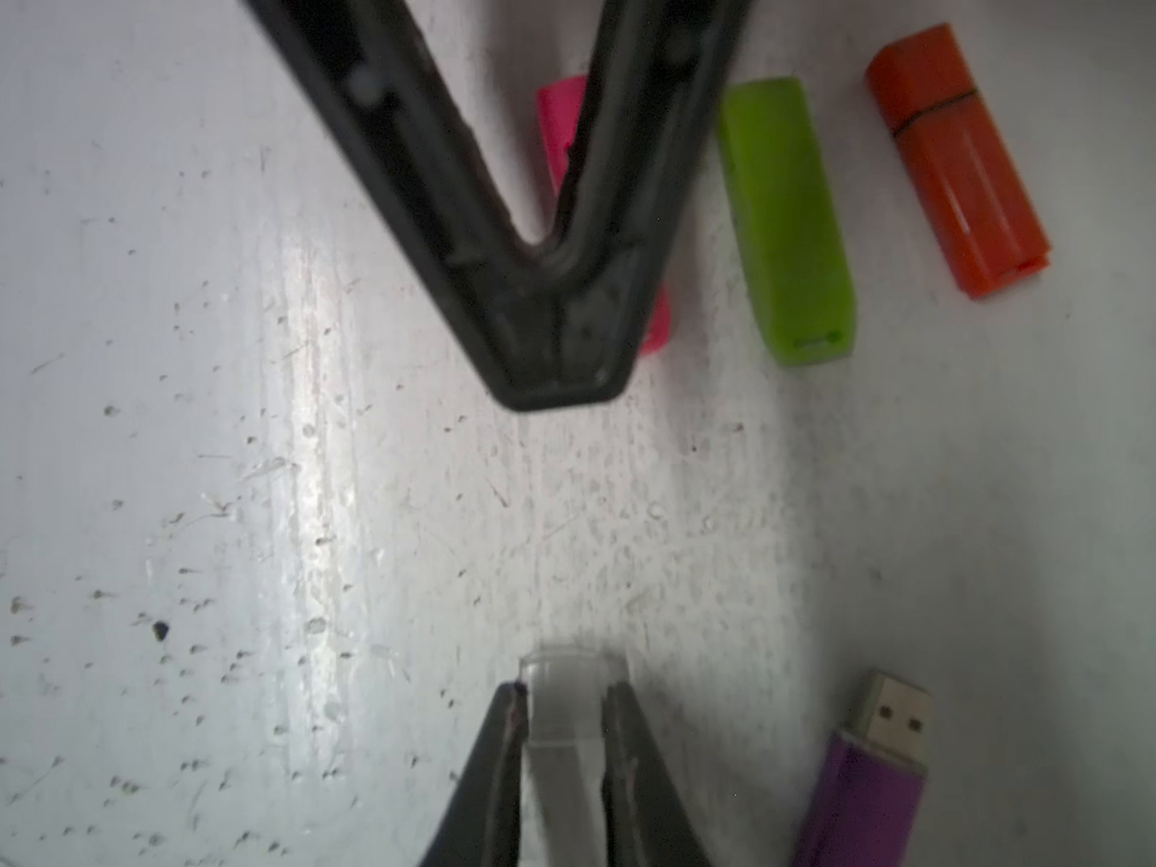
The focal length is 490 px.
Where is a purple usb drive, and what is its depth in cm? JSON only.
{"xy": [865, 802], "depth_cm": 9.6}
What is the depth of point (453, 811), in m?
0.065
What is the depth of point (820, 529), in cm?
10.6
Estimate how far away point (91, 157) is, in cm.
11.3
